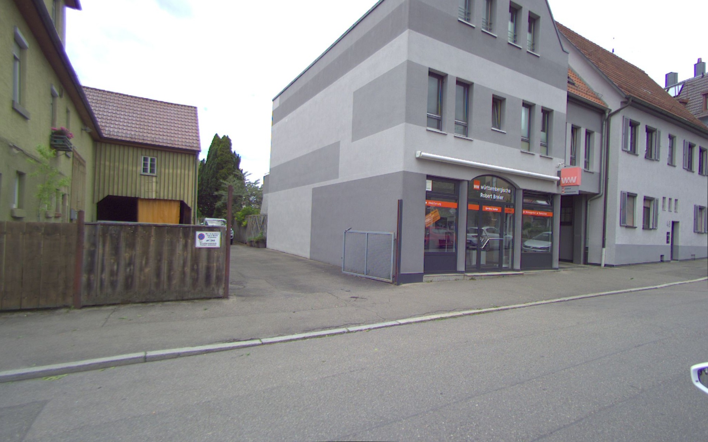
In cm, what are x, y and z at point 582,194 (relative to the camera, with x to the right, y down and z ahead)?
(1017, -125, 1635)

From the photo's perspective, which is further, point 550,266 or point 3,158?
point 550,266

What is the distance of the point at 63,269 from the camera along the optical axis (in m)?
6.03

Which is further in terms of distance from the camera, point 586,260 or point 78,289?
point 586,260

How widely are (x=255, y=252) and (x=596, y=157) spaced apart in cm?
1549

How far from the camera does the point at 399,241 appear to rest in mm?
9707

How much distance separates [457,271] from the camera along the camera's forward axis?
10.8 metres

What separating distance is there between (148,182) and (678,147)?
28982 mm

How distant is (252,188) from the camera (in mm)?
25741

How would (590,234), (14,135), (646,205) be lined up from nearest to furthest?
(14,135), (590,234), (646,205)

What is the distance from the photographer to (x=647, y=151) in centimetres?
1726

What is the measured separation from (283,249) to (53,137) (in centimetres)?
944

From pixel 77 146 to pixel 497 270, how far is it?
17377mm

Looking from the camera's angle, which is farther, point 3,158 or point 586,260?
point 586,260

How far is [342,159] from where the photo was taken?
41.4ft

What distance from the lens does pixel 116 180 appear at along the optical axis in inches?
798

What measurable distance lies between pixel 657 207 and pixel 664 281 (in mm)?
8384

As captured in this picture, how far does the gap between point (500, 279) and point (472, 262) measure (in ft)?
10.6

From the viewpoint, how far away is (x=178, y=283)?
6897mm

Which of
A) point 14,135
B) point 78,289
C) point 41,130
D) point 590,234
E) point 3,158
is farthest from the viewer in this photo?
point 590,234

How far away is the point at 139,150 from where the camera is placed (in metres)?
20.8

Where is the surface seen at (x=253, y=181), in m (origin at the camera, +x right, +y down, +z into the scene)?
(-7.66, -3.00, 27.01)

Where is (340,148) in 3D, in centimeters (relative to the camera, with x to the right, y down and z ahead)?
(-55, -250, 1263)
